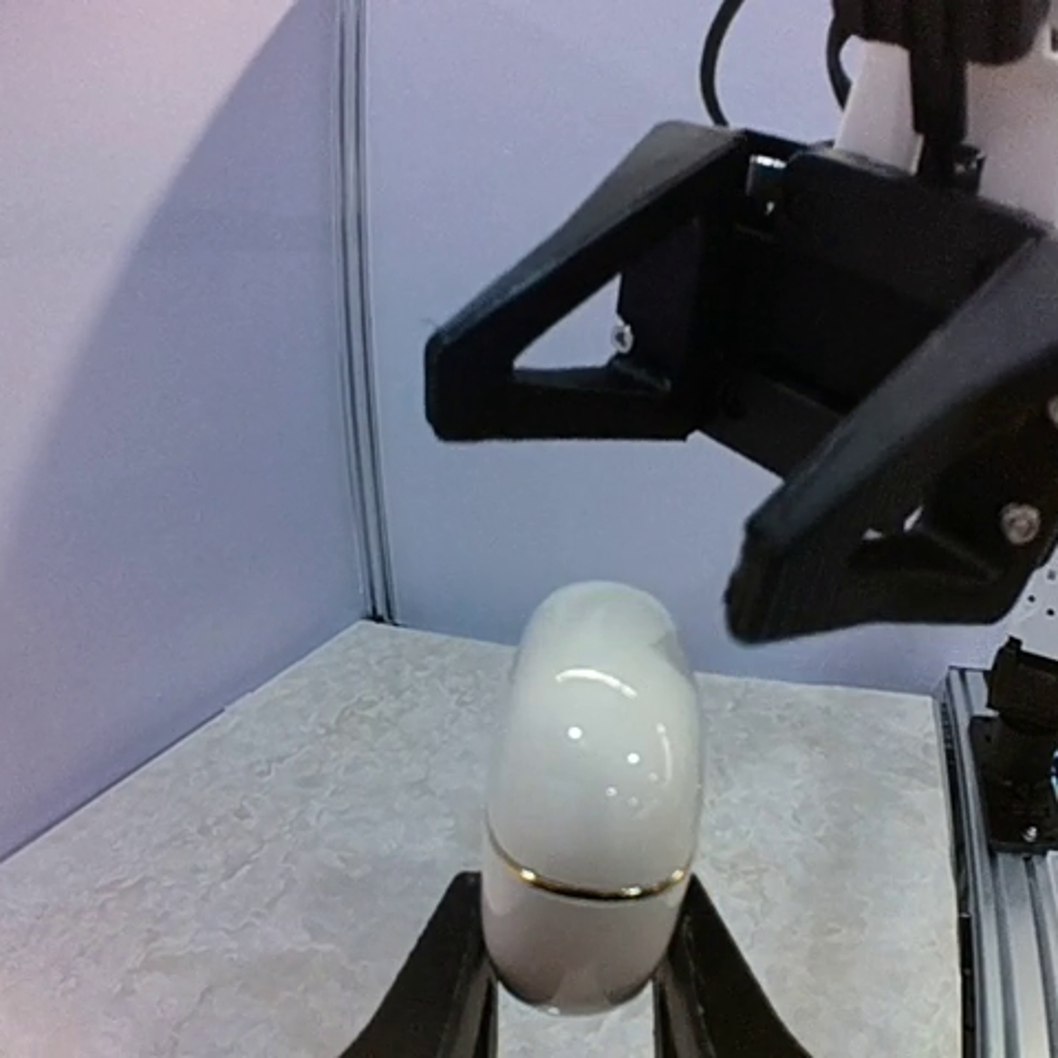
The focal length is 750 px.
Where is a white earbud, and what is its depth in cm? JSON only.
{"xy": [594, 783], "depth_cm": 6.4}
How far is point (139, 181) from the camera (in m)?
0.576
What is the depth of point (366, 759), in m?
0.647
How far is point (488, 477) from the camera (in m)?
0.910
